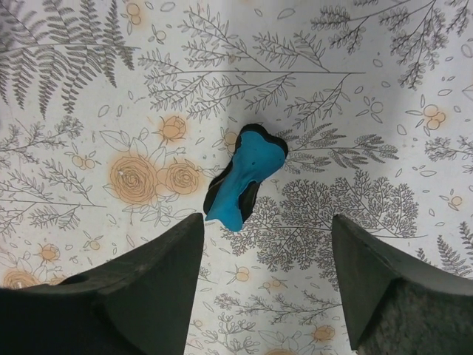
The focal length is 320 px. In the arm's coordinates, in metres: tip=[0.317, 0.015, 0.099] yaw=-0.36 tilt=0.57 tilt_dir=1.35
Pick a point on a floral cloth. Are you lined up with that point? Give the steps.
Floral cloth: pixel (412, 92)
Going straight down, the gripper lands at: (279, 171)
Gap right in the picture ≈ 0.089 m
Gap up in the picture ≈ 0.053 m
Picture right, in the arm's axes = (cos(yaw), sin(yaw)) = (cos(-0.36), sin(-0.36)) = (0.936, -0.352)
Picture up, in the arm's axes = (-sin(yaw), cos(yaw)) = (0.352, 0.936)
Move = gap right × picture right + gap up × picture up = 0.089 × (0.936, -0.352) + 0.053 × (0.352, 0.936) = (0.102, 0.018) m
Target = tip + move = (0.317, 0.015) + (0.102, 0.018) = (0.419, 0.033) m
Distance to move = √(0.102² + 0.018²) = 0.104 m
Lined up (within 0.02 m)? 0.104 ≥ 0.02, so no
